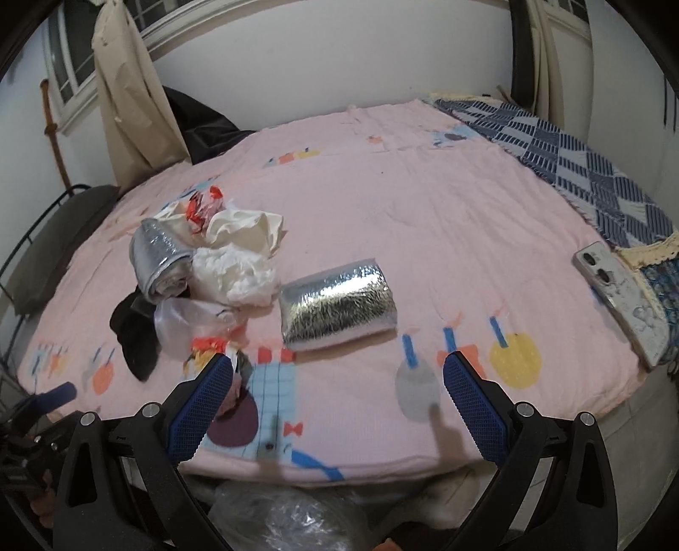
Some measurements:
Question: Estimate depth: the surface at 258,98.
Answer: 72.7 centimeters

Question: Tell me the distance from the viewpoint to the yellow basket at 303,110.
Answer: not in frame

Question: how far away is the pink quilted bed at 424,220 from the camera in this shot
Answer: 27.6 centimeters

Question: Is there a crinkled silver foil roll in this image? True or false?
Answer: true

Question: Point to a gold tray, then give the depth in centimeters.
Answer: can't see any gold tray

